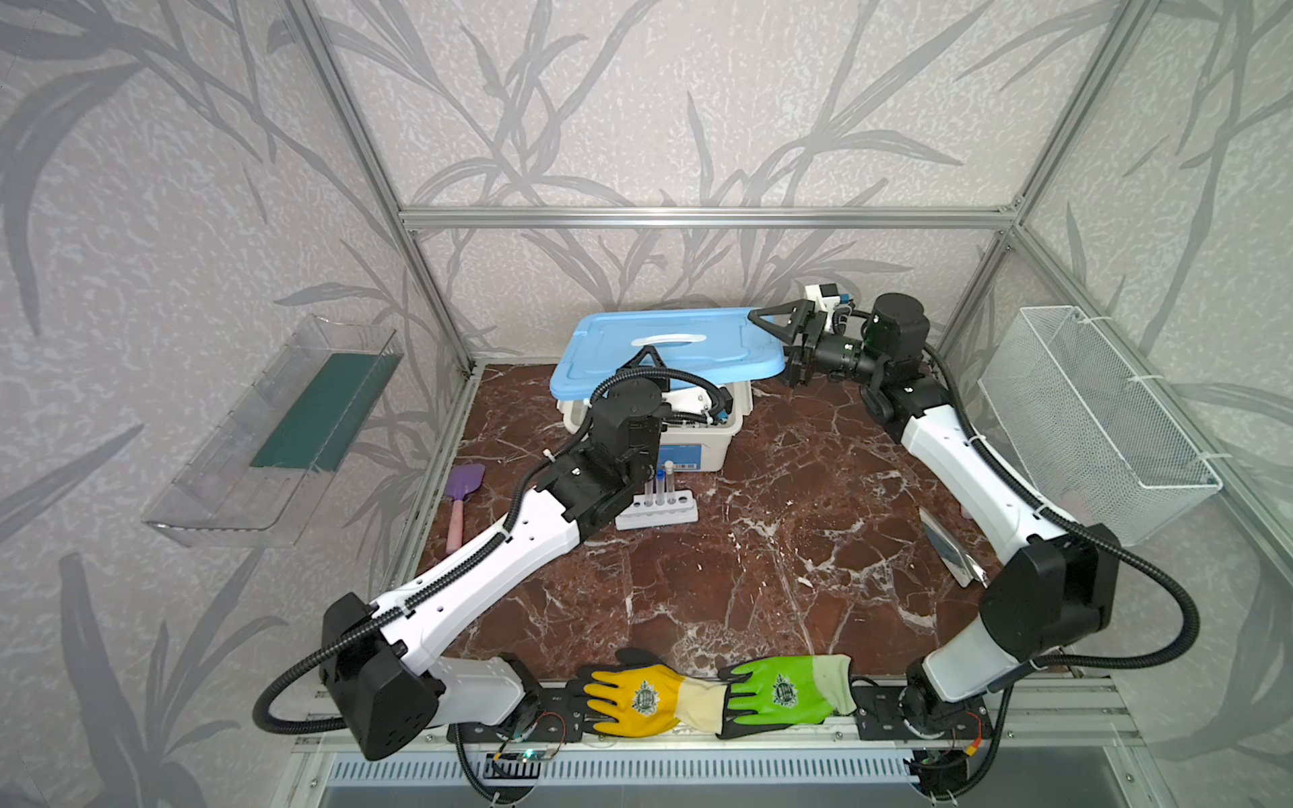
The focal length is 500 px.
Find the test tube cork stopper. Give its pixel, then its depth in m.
(669, 464), 0.862 m
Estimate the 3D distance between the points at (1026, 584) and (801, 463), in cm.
62.2
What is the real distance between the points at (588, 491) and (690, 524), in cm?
48.4
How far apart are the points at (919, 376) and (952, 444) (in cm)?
13.3
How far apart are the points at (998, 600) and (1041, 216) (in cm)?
81.0
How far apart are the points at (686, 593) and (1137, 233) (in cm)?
91.2
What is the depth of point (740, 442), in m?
1.103
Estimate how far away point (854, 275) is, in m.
1.113
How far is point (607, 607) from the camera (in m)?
0.866
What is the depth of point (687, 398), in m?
0.617
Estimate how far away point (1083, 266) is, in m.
0.845
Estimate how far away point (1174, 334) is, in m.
0.693
